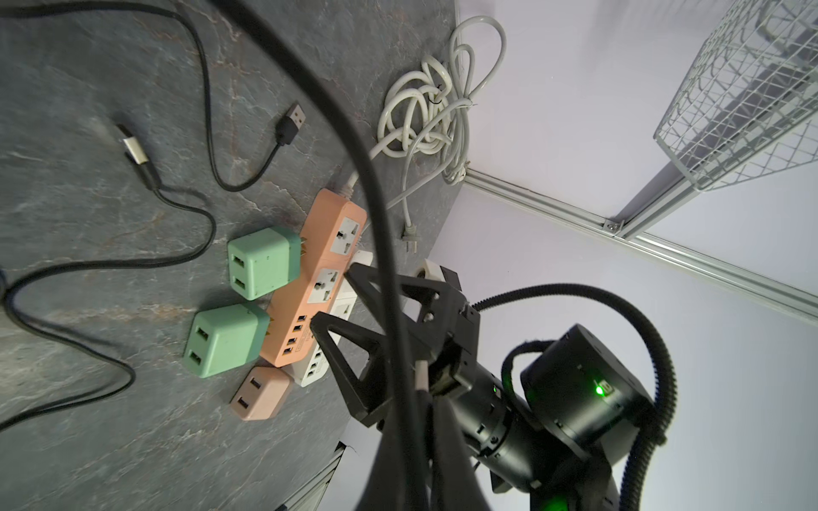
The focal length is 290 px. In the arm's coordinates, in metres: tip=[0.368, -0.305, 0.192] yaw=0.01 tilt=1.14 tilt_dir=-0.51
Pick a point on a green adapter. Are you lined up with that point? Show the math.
Green adapter: pixel (262, 254)
Going straight down, the gripper lands at: (107, 224)
Error right in the image: about 0.043 m
Error up in the image: about -0.060 m
Image right, in the arm's axes = (cos(yaw), sin(yaw)) = (cos(0.01), sin(0.01)) = (1.000, 0.010)
Image up, in the arm's axes = (-sin(yaw), cos(yaw)) = (-0.010, 1.000)
Move = error right * image right + error up * image up = 0.043 * (1.000, 0.010) + (-0.060) * (-0.010, 1.000) = (0.044, -0.060) m
Target = tip + move = (0.368, -0.305) + (0.044, -0.060) = (0.412, -0.365) m
Length of the move = sqrt(0.044^2 + (-0.060)^2) = 0.074 m
Lined up (within 0.02 m)? 0.074 >= 0.02, so no
